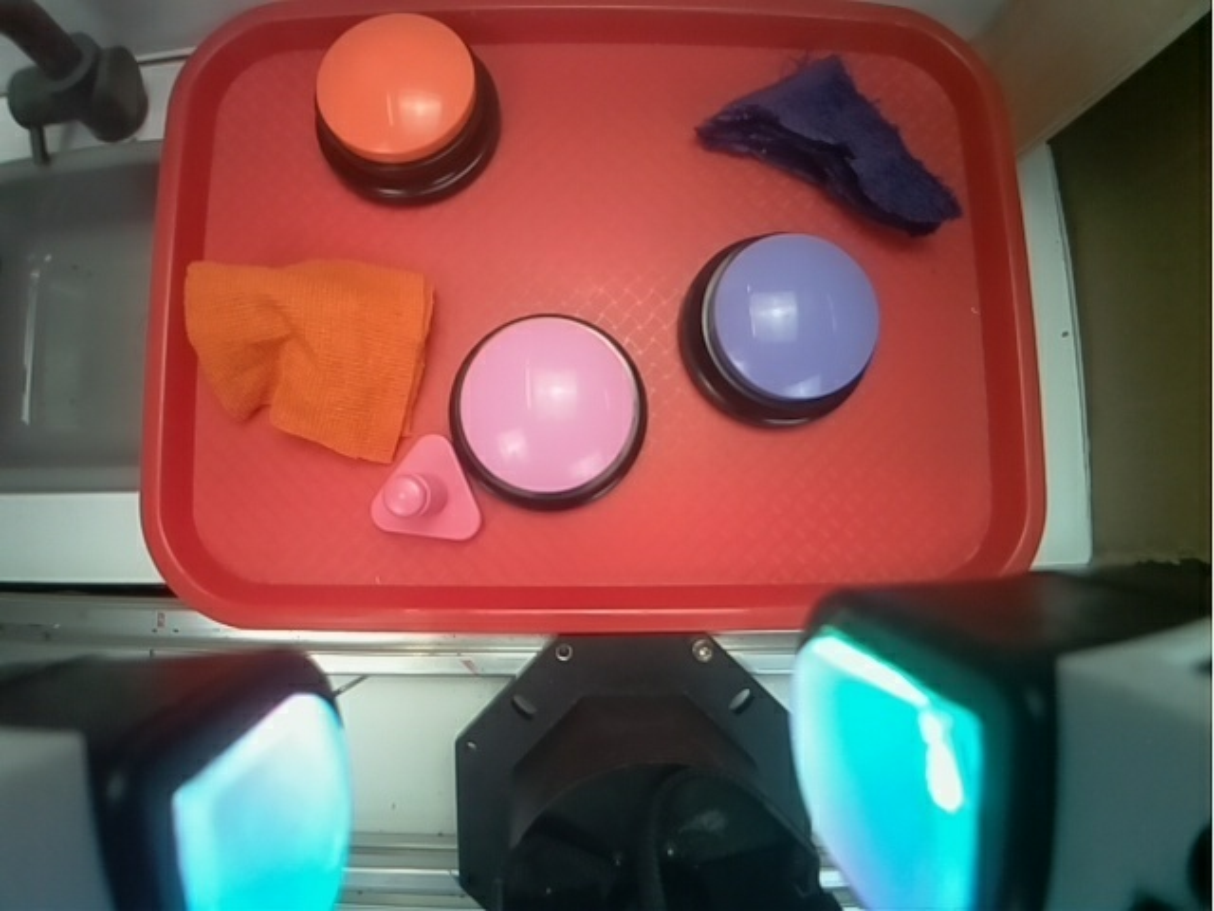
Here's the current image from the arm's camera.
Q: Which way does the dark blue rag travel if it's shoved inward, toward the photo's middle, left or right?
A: left
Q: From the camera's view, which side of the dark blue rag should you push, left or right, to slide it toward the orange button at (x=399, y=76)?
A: right
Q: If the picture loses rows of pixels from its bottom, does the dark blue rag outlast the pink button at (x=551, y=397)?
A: yes
